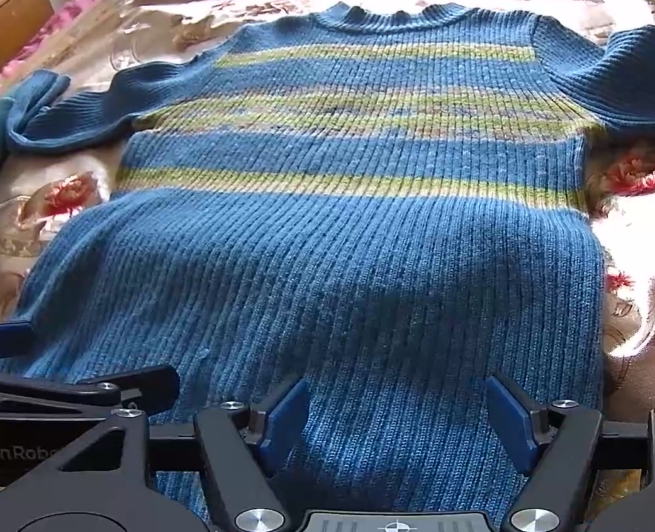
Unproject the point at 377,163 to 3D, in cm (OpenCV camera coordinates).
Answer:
(2.8, -5.9, 26.7)

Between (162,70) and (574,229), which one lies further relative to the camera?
(162,70)

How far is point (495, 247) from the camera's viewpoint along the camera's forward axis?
0.184 metres

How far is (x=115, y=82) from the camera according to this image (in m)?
0.411

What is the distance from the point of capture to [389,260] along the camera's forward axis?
0.635ft

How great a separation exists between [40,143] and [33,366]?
0.865 feet

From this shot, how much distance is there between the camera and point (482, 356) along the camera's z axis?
0.167m

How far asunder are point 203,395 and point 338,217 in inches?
4.13

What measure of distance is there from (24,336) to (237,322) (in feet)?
0.422

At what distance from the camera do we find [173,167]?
0.317 meters

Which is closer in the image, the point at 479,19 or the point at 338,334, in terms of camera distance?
the point at 338,334

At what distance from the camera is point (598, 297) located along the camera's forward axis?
0.150m

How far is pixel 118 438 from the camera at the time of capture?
0.266ft

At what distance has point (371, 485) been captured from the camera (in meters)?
0.150

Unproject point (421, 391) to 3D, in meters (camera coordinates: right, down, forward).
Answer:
(0.034, 0.046, 0.166)

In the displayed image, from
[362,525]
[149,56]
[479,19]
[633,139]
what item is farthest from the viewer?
[149,56]

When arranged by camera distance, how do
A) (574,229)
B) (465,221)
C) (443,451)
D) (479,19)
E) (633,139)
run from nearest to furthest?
(443,451) < (574,229) < (465,221) < (633,139) < (479,19)

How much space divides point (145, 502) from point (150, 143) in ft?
1.111

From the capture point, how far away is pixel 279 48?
15.48 inches

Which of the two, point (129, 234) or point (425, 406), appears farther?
point (129, 234)

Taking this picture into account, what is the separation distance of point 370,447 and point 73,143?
1.274 feet

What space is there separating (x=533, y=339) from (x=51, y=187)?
384 millimetres

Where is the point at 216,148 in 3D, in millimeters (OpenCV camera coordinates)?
(-79, -82, 316)
